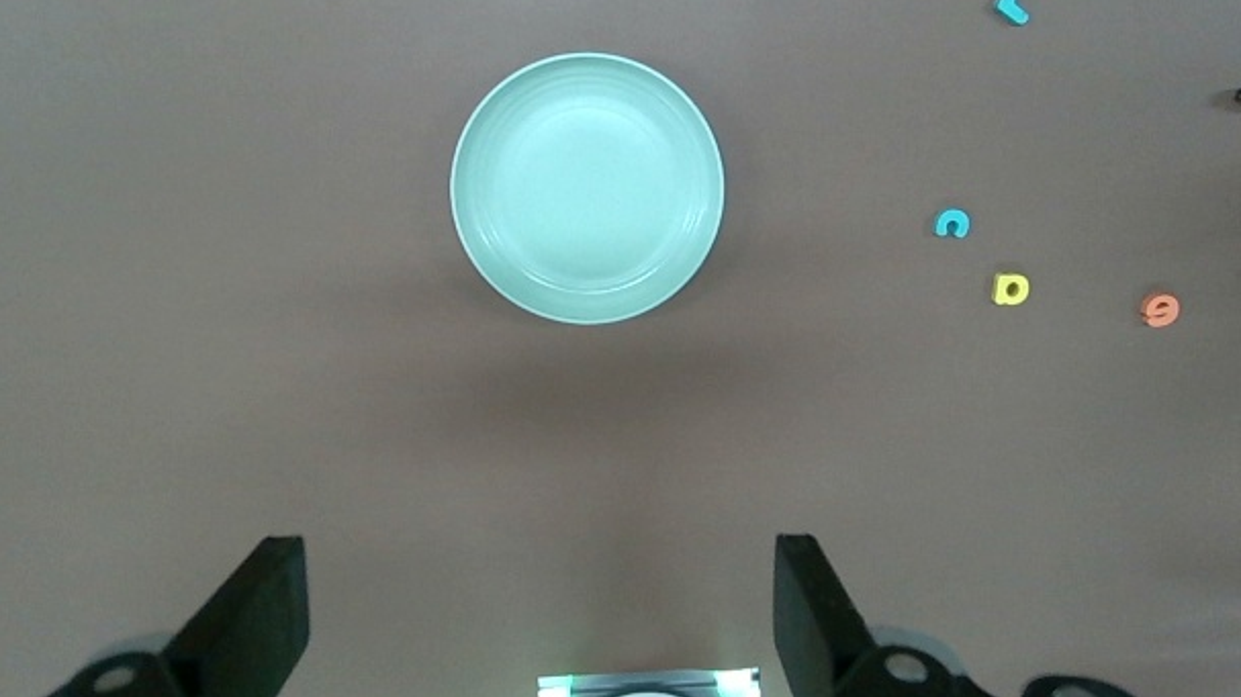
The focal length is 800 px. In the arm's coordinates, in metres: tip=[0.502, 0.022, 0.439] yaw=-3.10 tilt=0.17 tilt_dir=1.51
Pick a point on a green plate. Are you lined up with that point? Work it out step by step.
Green plate: pixel (589, 170)
Going straight down, the gripper lands at: (588, 187)
Gap right in the picture ~ 0.000 m
Gap up in the picture ~ 0.012 m
Picture right, in the arm's axes = (cos(yaw), sin(yaw)) = (cos(-3.10), sin(-3.10)) = (-0.999, -0.042)
Picture up, in the arm's axes = (-sin(yaw), cos(yaw)) = (0.042, -0.999)
Move = gap right * picture right + gap up * picture up = 0.000 * (-0.999, -0.042) + 0.012 * (0.042, -0.999) = (0.001, -0.012) m
Target = tip + move = (0.502, 0.022) + (0.001, -0.012) = (0.503, 0.010) m
Length of the move = sqrt(0.001**2 + (-0.012)**2) = 0.012 m
Lined up (within 0.02 m)? 0.012 < 0.02, so yes
